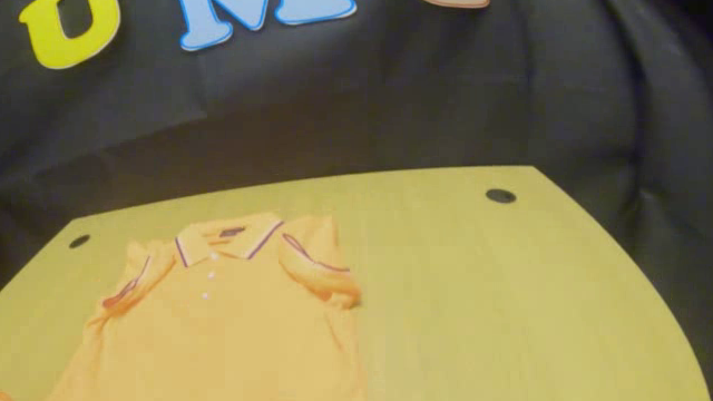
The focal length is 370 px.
The depth offset of the point at [111, 149] relative to the point at [284, 319] is 303 mm.
The depth offset of the point at [359, 70] relative to the point at [17, 344] is 332 mm.
The estimated depth of the point at [362, 162] from the camera is 704 mm.
Relative to the camera, the point at [147, 194] sits at a depth of 706 mm.
Looking through the camera, the point at [303, 137] is about 677 mm away.
